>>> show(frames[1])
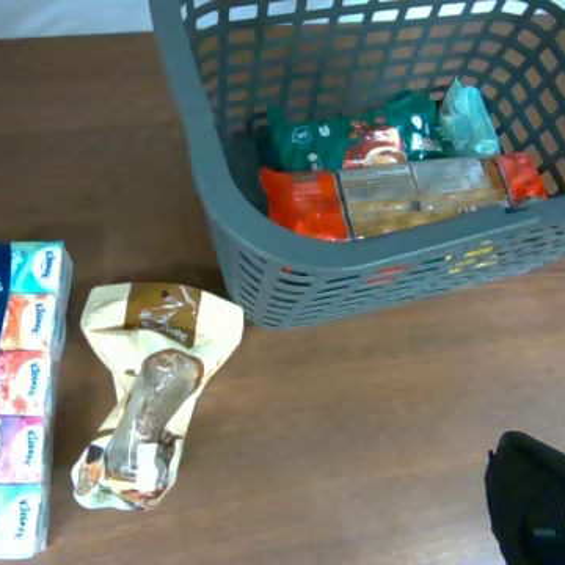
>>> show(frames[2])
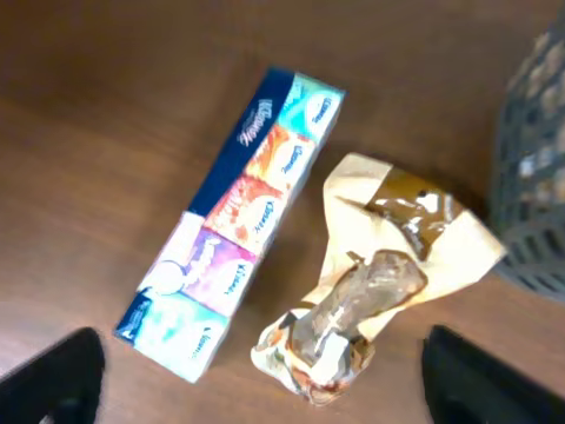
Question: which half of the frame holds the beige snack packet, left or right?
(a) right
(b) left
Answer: a

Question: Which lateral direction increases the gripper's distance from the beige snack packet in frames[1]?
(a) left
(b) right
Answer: b

